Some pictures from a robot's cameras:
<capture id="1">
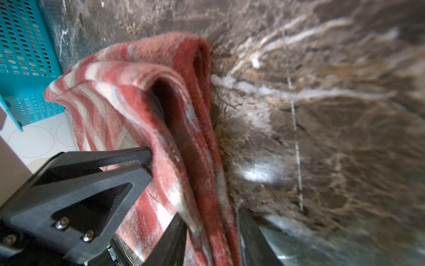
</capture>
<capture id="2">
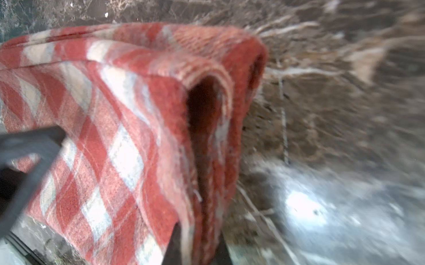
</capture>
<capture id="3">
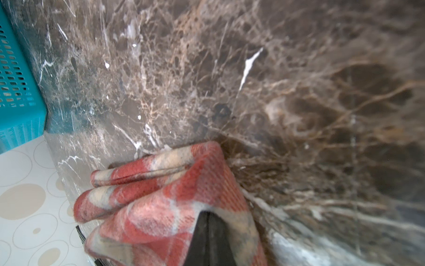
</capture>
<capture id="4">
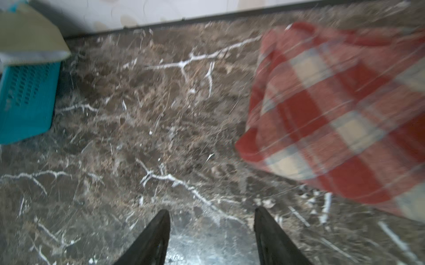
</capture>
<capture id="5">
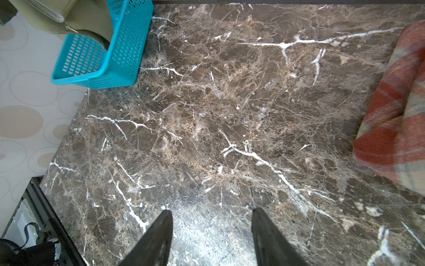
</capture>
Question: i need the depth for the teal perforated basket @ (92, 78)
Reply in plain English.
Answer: About 14.0 inches from the camera.

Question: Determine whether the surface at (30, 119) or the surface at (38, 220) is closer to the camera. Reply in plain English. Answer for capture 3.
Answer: Should be the surface at (30, 119).

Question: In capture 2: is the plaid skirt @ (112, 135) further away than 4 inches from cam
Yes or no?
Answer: yes

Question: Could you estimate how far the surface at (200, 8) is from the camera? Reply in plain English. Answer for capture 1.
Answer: It's about 3.2 inches away.

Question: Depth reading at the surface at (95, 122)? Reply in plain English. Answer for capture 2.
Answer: Close to 6.8 inches.

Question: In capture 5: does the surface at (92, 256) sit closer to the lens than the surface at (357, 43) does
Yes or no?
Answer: no

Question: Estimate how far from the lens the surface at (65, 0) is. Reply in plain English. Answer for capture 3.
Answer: Looks like 6.0 inches.

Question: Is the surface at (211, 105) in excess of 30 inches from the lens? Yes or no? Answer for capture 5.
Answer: no

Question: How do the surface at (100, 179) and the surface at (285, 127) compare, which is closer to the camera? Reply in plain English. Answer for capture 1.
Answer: The surface at (285, 127) is closer to the camera.

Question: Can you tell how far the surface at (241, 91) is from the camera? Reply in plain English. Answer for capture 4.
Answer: About 10.4 inches.

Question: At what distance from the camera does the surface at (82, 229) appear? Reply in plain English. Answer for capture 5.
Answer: That's 15.4 inches.

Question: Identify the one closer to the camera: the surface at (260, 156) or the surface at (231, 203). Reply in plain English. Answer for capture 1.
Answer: Pretty sure it's the surface at (260, 156).

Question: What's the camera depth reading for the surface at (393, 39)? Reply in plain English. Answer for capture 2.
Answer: Its depth is about 3.4 inches.

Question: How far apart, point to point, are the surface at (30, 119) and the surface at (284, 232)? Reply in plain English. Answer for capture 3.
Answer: I'd say 19.2 inches.

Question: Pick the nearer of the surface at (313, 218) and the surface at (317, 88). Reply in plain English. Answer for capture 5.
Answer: The surface at (313, 218) is nearer.

